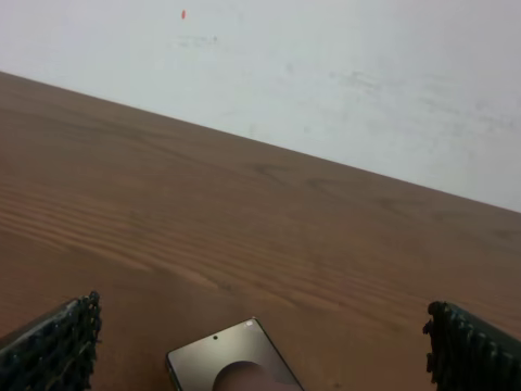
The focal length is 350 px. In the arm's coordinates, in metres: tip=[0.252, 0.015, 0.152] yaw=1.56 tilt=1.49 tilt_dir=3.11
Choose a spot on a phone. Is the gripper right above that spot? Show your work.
Phone: at (231, 362)
Spot straight below the gripper: below the image
Gap right in the image ≈ 0.011 m
Gap up in the image ≈ 0.089 m
Image right, in the arm's axes = (cos(yaw), sin(yaw)) = (cos(1.56), sin(1.56)) = (0.011, 1.000)
Image up, in the arm's axes = (-sin(yaw), cos(yaw)) = (-1.000, 0.011)
Move = gap right * image right + gap up * image up = 0.011 * (0.011, 1.000) + 0.089 * (-1.000, 0.011) = (-0.089, 0.012) m
New position = tip + move = (0.252, 0.015) + (-0.089, 0.012) = (0.163, 0.027) m
Length of the move = sqrt((-0.089)^2 + 0.012^2) = 0.090 m
Lined up (within 0.02 m)? 0.090 >= 0.02, so no
